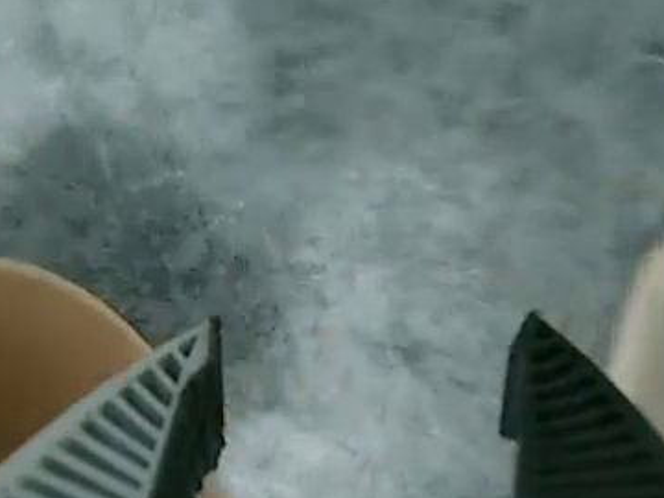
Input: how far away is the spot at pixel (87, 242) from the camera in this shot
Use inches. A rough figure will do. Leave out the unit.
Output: 6
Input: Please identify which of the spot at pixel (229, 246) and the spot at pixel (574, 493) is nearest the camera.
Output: spot at pixel (574, 493)
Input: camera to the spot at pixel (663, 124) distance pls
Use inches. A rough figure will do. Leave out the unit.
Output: 6
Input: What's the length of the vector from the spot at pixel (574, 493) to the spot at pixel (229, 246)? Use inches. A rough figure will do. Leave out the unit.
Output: 3
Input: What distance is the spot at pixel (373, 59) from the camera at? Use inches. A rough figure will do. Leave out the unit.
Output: 5
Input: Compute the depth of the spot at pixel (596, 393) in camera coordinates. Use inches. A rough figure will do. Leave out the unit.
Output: 4
